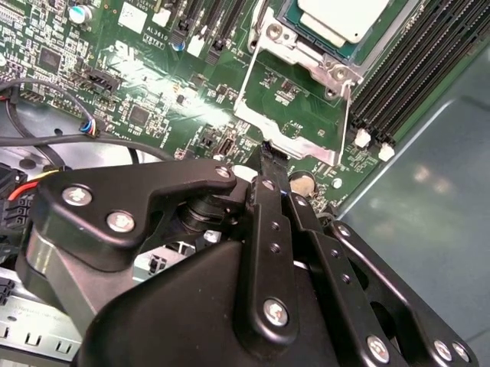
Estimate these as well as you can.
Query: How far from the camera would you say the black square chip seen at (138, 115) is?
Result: Looks like 19.7 centimeters.
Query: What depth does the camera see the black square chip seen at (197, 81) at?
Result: 18.5 centimeters from the camera.
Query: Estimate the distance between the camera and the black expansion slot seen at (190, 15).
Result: It's 16.2 centimeters away.
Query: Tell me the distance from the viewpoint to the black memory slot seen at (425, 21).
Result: About 16.8 centimeters from the camera.
